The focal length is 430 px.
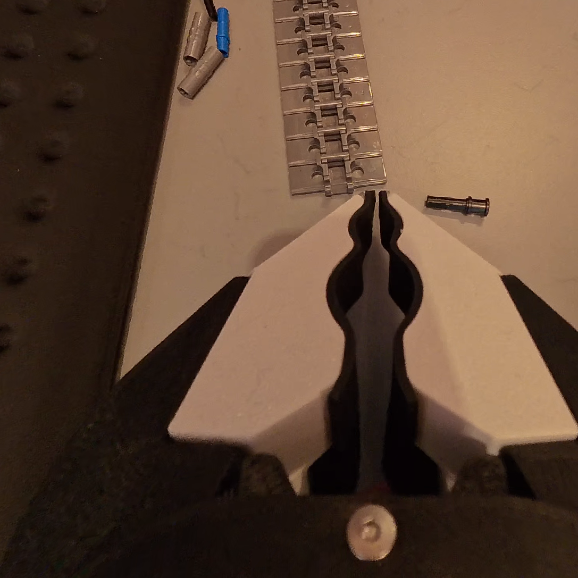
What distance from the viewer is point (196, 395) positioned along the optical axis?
0.250ft

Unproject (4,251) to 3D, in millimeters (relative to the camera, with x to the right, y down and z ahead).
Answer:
(-89, -15, 163)

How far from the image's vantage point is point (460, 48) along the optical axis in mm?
169

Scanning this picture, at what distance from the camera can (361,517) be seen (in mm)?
54

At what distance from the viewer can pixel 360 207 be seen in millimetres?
117

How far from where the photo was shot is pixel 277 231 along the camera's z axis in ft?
0.552

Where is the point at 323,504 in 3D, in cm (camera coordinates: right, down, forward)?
(0.5, 2.6, 5.6)

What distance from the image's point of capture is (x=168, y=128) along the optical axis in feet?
0.609

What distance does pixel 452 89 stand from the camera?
0.166 metres

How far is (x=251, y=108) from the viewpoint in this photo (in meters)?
0.181

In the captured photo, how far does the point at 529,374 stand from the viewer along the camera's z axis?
0.223 ft
